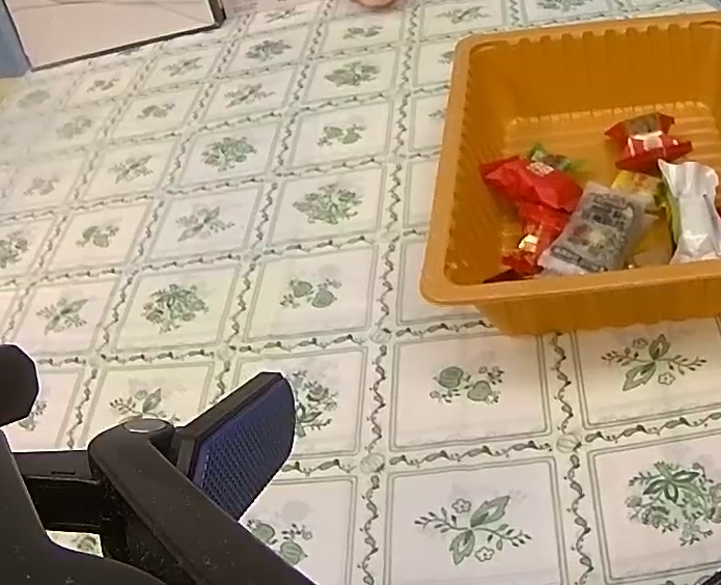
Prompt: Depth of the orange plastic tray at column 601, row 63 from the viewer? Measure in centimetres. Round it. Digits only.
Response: 53

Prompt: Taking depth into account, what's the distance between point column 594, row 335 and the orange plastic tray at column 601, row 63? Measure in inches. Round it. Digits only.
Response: 9

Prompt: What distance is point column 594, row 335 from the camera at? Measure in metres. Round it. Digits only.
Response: 0.41

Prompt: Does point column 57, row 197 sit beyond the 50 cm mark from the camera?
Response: Yep.

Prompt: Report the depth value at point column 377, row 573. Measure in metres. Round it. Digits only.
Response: 0.35

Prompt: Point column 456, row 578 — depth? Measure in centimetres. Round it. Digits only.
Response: 34

